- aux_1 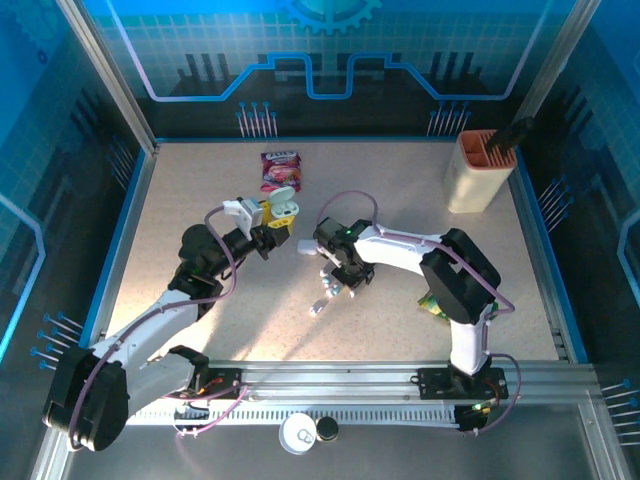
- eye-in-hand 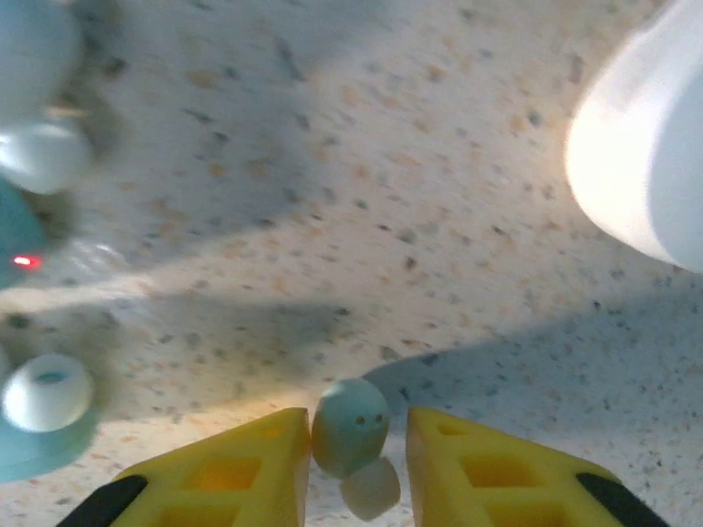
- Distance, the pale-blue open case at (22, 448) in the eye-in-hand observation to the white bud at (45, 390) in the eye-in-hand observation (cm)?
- Approximately 1.1 centimeters.
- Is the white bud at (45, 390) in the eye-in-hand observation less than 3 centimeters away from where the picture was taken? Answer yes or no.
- No.
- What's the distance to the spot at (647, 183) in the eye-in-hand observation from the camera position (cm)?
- Approximately 6.3 centimeters.
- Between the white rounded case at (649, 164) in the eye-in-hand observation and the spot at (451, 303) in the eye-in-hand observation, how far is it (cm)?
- Approximately 4.3 centimeters.
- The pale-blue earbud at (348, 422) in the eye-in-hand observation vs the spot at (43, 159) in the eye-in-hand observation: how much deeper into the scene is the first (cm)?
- Approximately 2.4 centimeters.
